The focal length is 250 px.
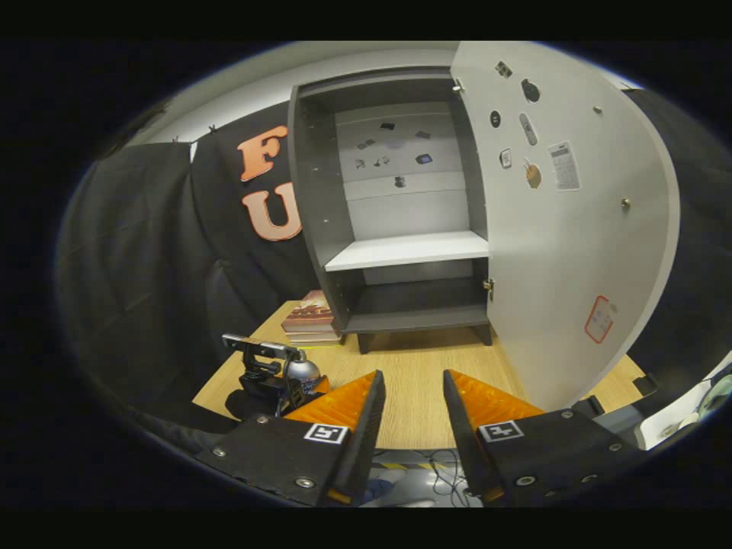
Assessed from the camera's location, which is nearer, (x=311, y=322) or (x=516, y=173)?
(x=516, y=173)

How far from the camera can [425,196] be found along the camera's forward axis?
0.756 m

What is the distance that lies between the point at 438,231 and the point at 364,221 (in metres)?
0.262

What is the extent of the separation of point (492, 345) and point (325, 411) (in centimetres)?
63.5

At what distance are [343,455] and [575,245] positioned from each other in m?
0.238

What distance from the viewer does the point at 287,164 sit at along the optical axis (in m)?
0.966

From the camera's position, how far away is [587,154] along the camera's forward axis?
0.327 feet

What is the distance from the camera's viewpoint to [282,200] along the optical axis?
1.026 m

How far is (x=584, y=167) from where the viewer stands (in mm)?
110

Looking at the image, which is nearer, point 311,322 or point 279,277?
point 311,322

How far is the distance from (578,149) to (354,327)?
2.140 feet

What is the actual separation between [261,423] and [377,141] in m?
0.852

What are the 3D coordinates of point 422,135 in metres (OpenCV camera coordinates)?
(0.161, -0.527, 0.669)

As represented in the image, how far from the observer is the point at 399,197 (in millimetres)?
774

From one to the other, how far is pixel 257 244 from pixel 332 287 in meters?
0.704

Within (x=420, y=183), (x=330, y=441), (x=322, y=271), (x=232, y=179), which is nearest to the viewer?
(x=330, y=441)

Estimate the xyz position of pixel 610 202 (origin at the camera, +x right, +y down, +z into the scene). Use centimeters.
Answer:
(16.0, -5.9, 9.3)

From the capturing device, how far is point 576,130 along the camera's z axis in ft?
0.324

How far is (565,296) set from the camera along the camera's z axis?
183 mm

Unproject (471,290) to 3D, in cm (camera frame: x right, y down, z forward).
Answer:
(34.5, 6.1, 74.1)

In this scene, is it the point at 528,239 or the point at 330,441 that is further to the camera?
the point at 528,239

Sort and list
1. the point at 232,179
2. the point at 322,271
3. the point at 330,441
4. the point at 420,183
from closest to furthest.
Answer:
the point at 330,441, the point at 322,271, the point at 420,183, the point at 232,179

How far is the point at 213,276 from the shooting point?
106.4 centimetres
